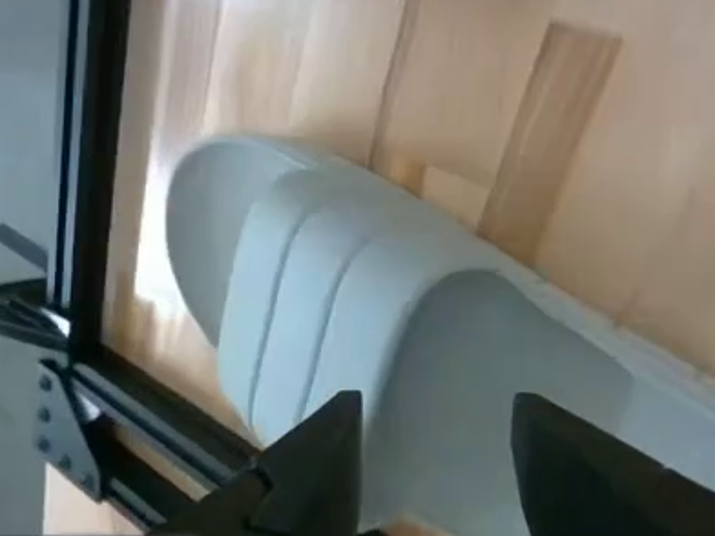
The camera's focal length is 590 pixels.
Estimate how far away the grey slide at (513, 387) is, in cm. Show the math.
Physical size: about 9.5 cm
Endpoints: (429, 527), (568, 296)
Apparent size = sqrt((568 - 429)^2 + (527 - 296)^2) = 270 px
Depth = focal length * physical size / apparent size = 590 * 9.5 / 270 = 20.8 cm
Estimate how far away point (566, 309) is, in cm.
18.6
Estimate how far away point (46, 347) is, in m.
0.314
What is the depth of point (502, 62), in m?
0.189
